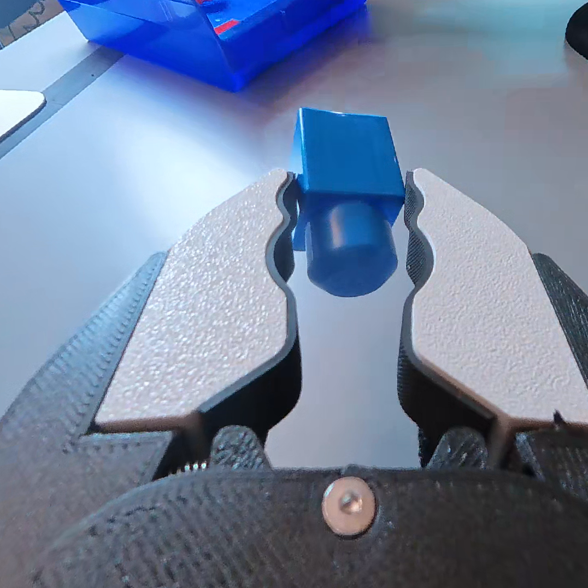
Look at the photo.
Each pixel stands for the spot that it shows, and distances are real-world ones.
range point <405, 280> to point <3, 169> ... 328 mm
camera-to-point <3, 169> distance ... 361 mm
point <405, 280> distance from lens ... 213 mm
sensor-to-point <162, 199> distance ... 293 mm
true distance point <337, 223> to point <94, 201> ... 240 mm
distance from point <89, 217> to point <86, 75> ... 224 mm
camera-to-point <89, 217> distance ... 301 mm
